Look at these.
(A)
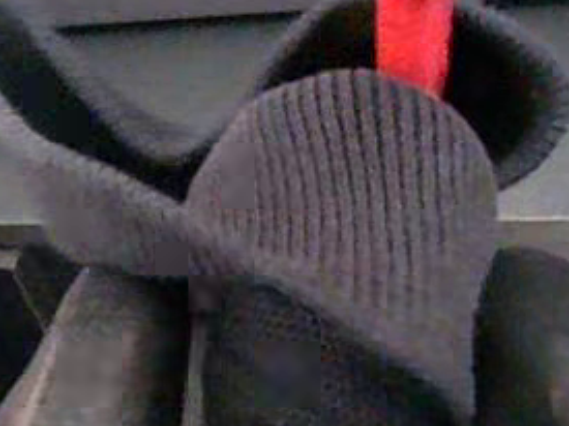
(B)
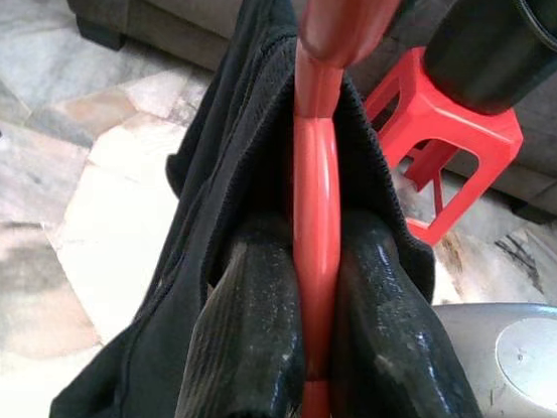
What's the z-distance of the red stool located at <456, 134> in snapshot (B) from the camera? 887 millimetres
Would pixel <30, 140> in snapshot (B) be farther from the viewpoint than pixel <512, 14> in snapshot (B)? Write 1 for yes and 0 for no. 1
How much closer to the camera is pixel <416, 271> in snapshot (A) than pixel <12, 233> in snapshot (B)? 753 millimetres
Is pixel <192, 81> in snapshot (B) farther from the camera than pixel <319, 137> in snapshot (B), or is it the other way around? pixel <192, 81> in snapshot (B)
